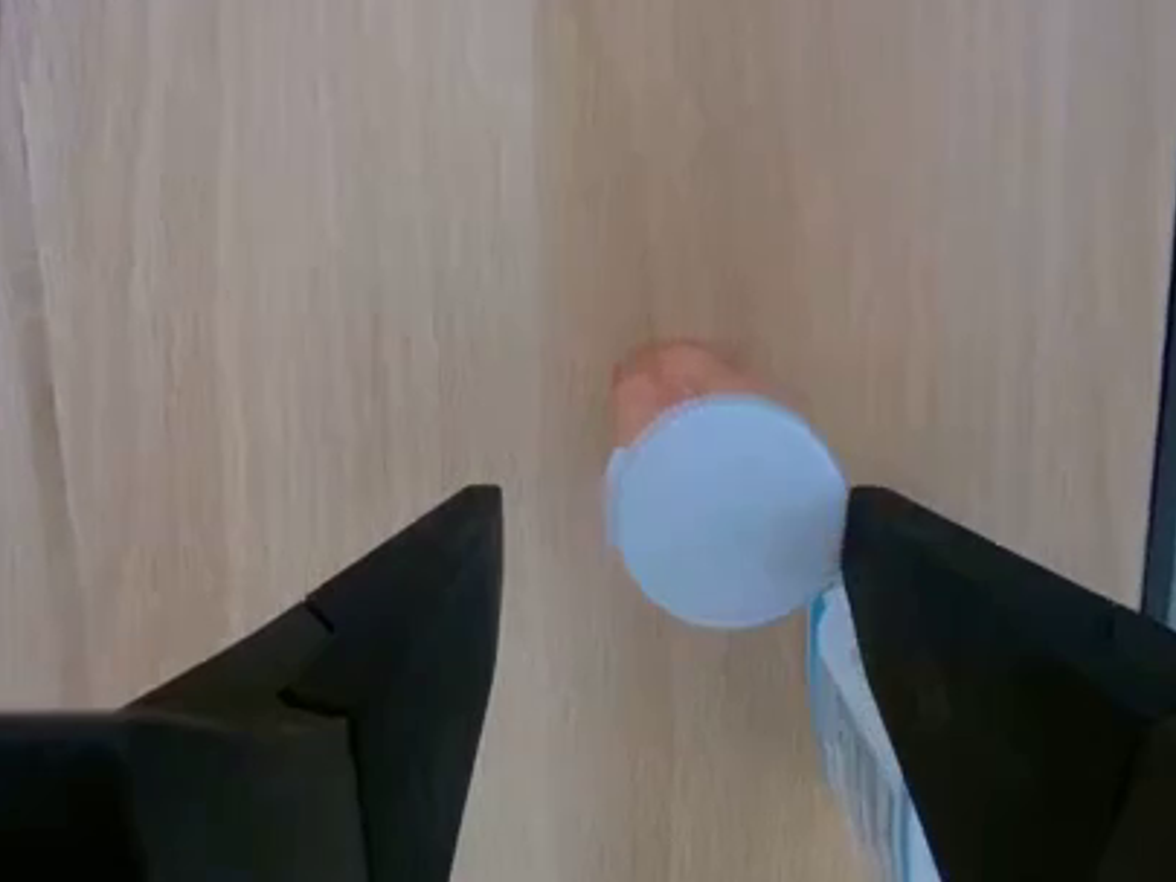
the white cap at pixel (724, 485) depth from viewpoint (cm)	11
